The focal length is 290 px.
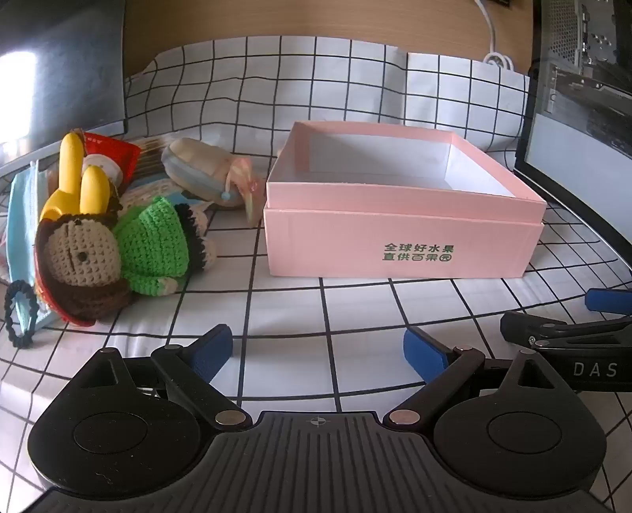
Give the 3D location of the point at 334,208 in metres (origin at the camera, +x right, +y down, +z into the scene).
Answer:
(0.010, -0.031, 0.172)

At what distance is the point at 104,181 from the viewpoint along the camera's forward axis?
16.1cm

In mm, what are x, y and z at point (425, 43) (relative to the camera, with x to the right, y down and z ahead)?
(153, -311, 317)

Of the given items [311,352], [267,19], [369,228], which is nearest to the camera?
[311,352]

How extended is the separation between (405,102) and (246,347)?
381mm

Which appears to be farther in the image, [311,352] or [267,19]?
[267,19]

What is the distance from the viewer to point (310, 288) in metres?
0.189

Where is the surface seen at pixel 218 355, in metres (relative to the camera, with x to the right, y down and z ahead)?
(-0.041, 0.038, 0.114)

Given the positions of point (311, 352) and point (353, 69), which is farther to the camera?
point (353, 69)

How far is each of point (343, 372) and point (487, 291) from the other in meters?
0.123

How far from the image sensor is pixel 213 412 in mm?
64

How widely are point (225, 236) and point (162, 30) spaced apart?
13.85 inches

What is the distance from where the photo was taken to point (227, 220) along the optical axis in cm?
25.4

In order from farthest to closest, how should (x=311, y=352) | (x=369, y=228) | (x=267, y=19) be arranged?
(x=267, y=19)
(x=369, y=228)
(x=311, y=352)

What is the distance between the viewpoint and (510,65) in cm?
29.3

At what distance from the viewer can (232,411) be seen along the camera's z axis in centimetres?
6.5

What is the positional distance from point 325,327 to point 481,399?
106 mm

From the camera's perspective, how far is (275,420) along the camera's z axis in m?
0.062

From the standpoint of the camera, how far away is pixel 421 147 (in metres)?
0.326

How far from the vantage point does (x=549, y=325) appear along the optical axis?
0.119 metres

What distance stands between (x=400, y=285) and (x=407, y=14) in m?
0.382

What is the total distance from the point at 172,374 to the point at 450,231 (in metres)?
0.172

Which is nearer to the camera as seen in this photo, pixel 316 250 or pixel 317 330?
pixel 317 330
